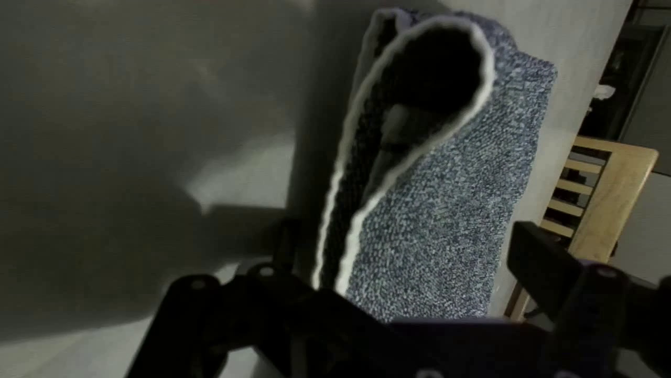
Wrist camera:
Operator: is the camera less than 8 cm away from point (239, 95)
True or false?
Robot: False.
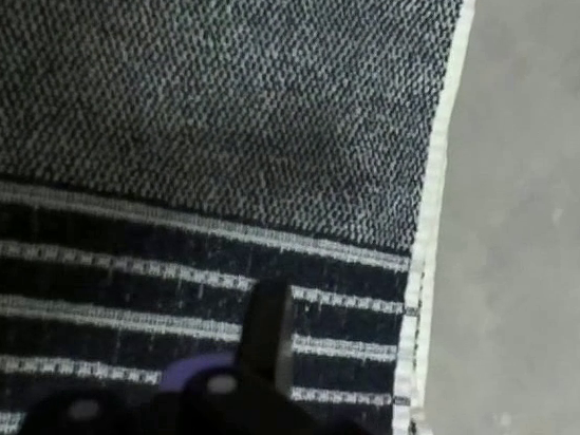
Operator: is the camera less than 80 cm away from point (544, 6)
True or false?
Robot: True.
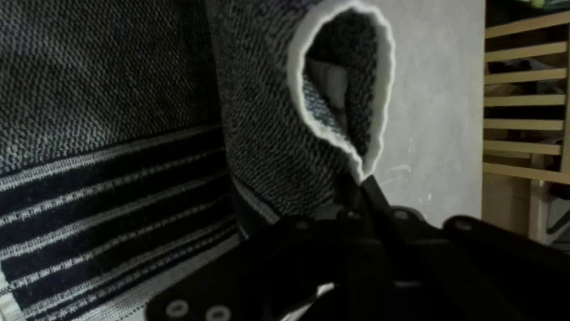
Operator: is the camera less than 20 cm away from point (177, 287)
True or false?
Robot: True.
